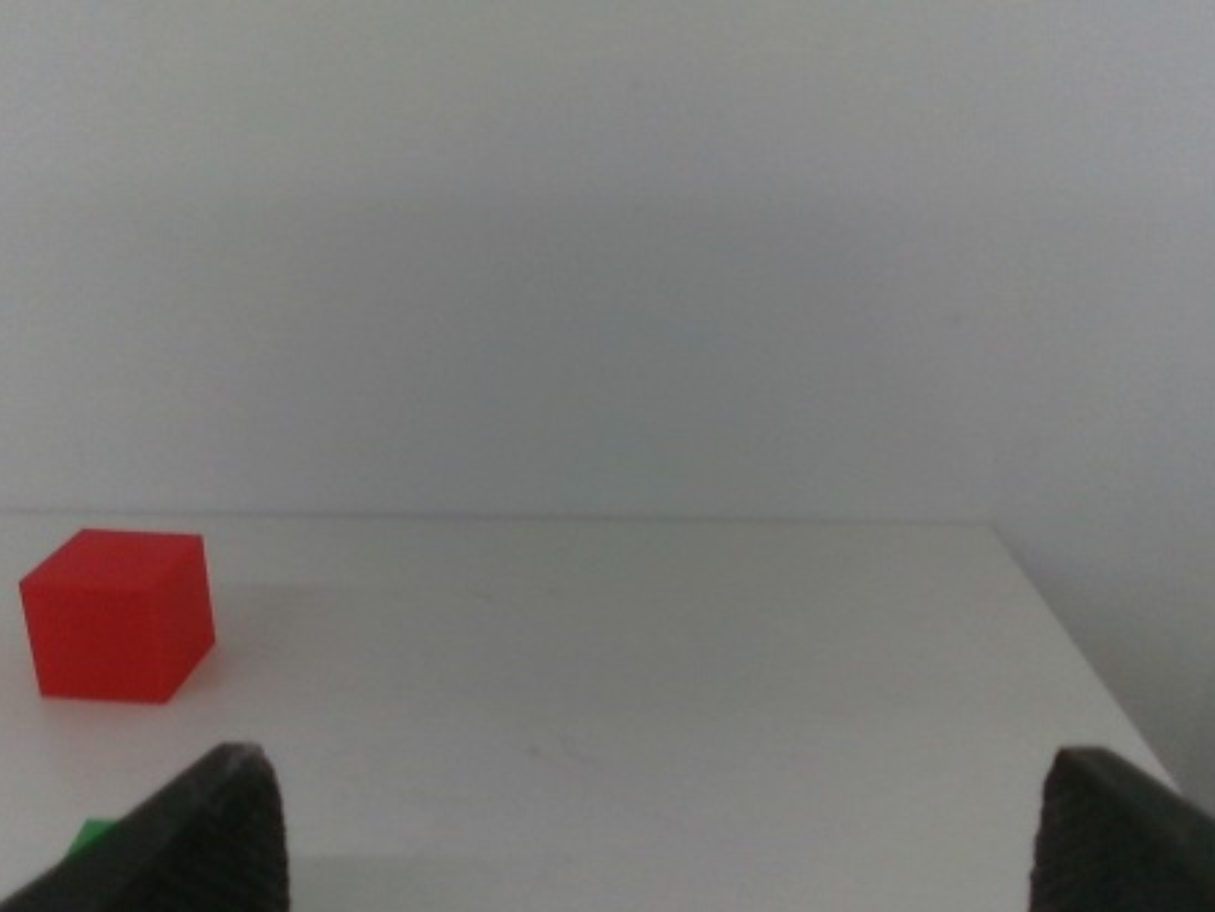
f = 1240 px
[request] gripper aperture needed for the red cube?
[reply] approximately 2.8 inches
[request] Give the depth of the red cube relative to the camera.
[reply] approximately 19.3 inches
